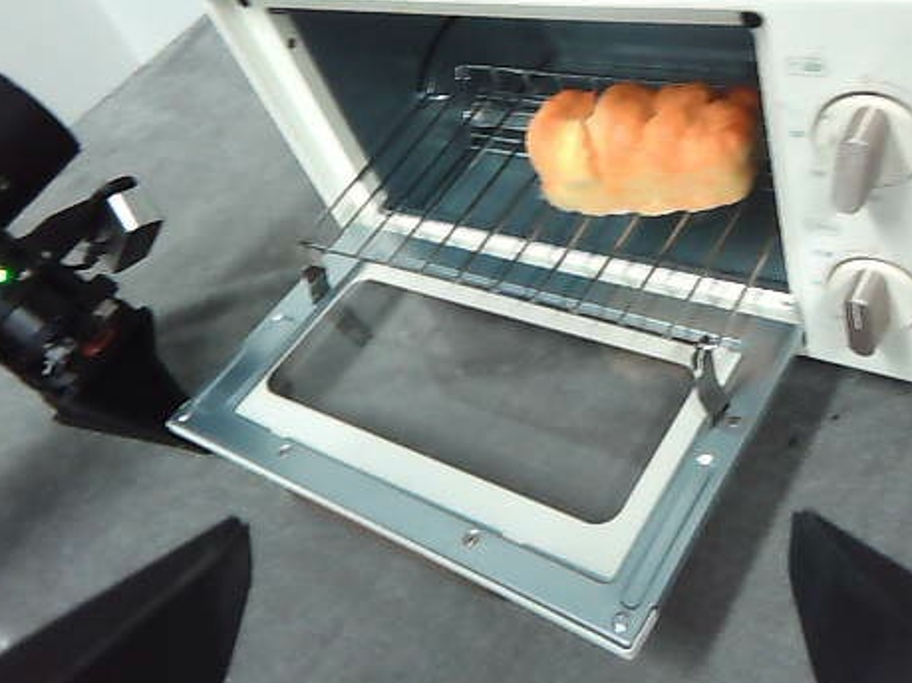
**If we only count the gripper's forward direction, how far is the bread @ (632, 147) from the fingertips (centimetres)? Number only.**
29.3

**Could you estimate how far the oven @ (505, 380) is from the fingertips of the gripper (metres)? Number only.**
0.364

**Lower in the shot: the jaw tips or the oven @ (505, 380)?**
the jaw tips

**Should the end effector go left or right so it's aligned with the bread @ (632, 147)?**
right

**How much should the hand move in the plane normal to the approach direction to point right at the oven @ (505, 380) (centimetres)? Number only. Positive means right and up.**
-0.7, -13.0

